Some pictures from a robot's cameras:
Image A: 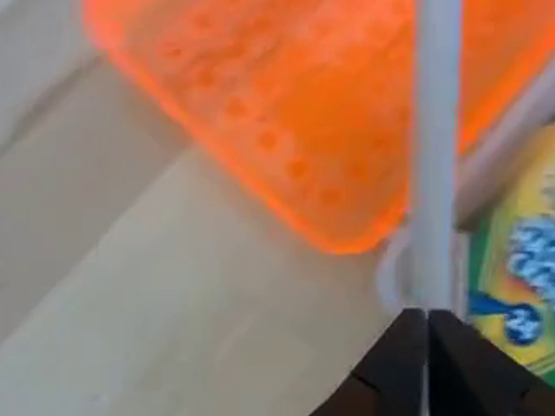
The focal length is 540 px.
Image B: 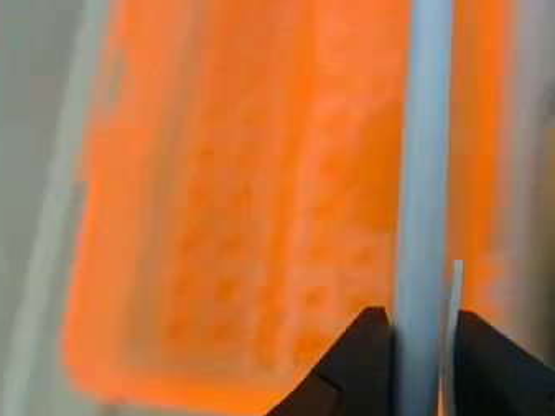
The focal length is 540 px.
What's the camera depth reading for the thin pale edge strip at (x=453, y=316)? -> Approximately 9.5 cm
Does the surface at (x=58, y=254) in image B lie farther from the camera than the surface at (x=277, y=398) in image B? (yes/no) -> Yes
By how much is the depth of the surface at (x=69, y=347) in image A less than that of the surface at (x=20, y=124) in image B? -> 3.6 cm
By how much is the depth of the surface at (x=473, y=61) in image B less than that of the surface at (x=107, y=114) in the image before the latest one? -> 3.4 cm
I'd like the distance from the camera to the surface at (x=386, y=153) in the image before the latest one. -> Approximately 22.6 cm
